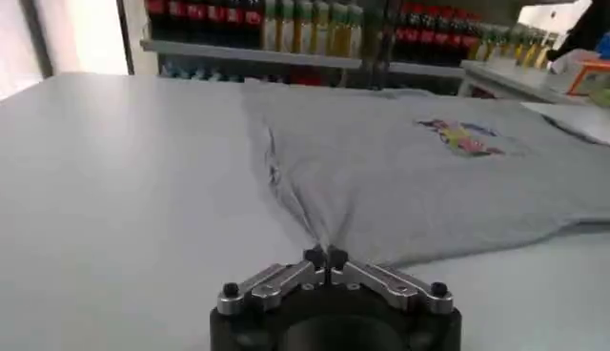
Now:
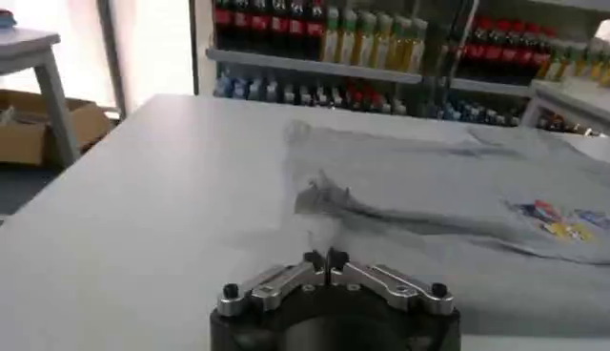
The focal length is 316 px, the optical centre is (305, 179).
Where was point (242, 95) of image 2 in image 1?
hidden
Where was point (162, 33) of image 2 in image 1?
[97, 28]
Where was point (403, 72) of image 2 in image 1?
[344, 57]
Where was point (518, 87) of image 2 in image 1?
[450, 68]
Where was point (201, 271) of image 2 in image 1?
[75, 225]
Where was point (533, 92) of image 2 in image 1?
[464, 72]
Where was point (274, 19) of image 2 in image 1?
[211, 7]
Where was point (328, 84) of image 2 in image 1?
[272, 74]
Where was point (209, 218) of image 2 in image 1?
[96, 181]
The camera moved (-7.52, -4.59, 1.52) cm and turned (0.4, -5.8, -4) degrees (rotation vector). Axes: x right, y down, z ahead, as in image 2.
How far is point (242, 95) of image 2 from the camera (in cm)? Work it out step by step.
Match in image 1: hidden, so can't triangulate
Depth ~ 133.8 cm
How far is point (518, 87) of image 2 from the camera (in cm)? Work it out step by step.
Match in image 1: (450, 68)
Lens distortion: small
With the camera's turn undone = (450, 68) rotated by (-0.4, 5.8, 4) degrees = (498, 76)
Disparity in x = 498 - 518 = -20 px
Pixels from centre = 498 - 305 = 193 px
Depth = (focal length * move right - pixels from centre * move ahead) / disparity = (316 * (-7.52) - 193 * 1.52) / (-20) = (-2376.32 - 293.36) / (-20) = -2669.68 / (-20) = 133.5 cm
